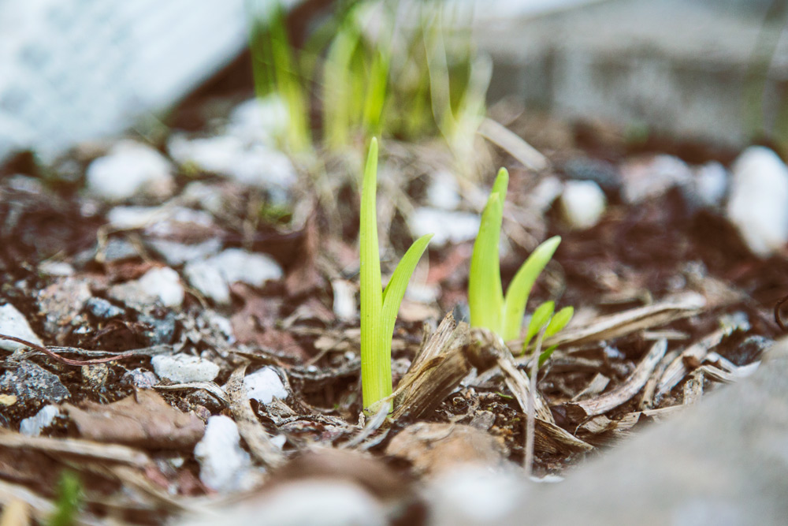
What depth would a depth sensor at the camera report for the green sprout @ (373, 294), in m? around 0.156 m
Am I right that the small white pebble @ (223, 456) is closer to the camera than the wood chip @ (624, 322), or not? yes
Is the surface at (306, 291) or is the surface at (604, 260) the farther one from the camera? the surface at (604, 260)
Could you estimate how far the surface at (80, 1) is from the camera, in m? around 0.284 m
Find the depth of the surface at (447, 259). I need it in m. around 0.261 m
